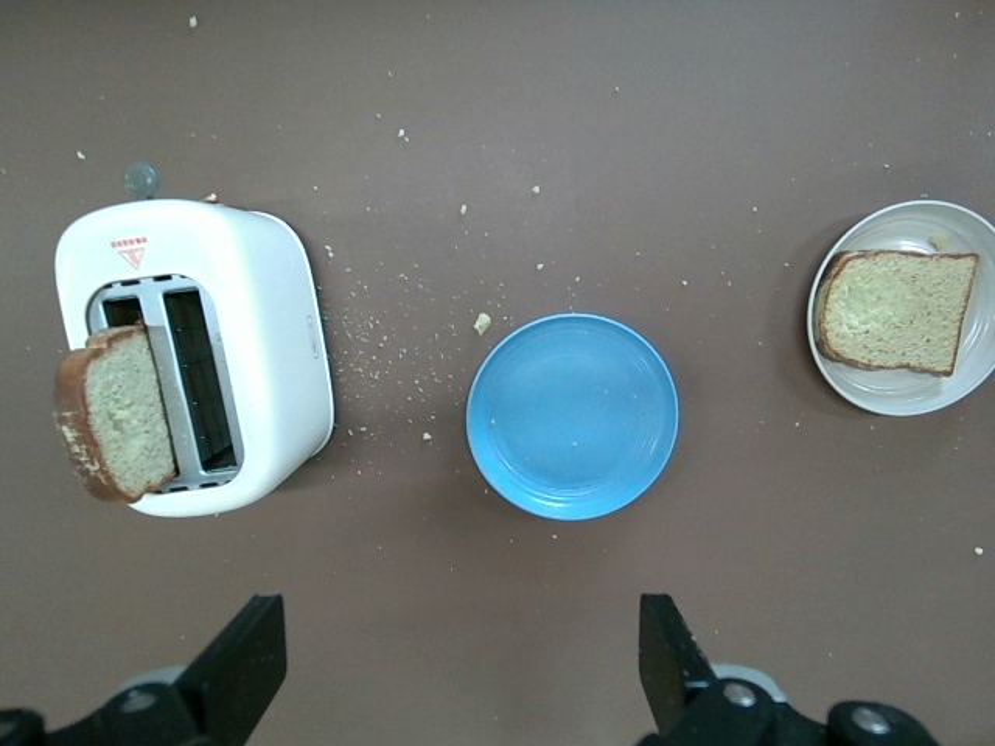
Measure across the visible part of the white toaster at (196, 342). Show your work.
True size ≈ 21.5 cm
Edge pixels: (166, 199), (231, 508)
Apparent size = √((231 - 166)² + (508 - 199)²) = 316 px
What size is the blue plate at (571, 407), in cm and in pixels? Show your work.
True size ≈ 19.8 cm
Edge pixels: (467, 417), (677, 417)
Apparent size = 677 - 467 = 210 px
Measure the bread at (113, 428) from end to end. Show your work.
True size ≈ 10.5 cm
Edge pixels: (94, 335), (128, 501)
Apparent size = √((128 - 94)² + (501 - 335)²) = 169 px
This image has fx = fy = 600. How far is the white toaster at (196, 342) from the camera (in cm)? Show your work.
Distance from the camera = focal length · true size / apparent size = 600 · 21.5 / 316 = 40.8 cm
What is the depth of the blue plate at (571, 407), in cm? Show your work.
Distance from the camera = focal length · true size / apparent size = 600 · 19.8 / 210 = 56.6 cm
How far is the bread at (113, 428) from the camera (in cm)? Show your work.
Distance from the camera = focal length · true size / apparent size = 600 · 10.5 / 169 = 37.3 cm
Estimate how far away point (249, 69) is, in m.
0.525
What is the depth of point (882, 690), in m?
0.644
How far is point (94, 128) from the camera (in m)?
0.531
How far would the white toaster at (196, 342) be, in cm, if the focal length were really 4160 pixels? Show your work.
Distance from the camera = focal length · true size / apparent size = 4160 · 21.5 / 316 = 283.0 cm
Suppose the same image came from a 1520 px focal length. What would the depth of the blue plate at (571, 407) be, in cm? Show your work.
Distance from the camera = focal length · true size / apparent size = 1520 · 19.8 / 210 = 143.3 cm
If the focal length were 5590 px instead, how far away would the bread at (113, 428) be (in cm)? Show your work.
Distance from the camera = focal length · true size / apparent size = 5590 · 10.5 / 169 = 347.3 cm
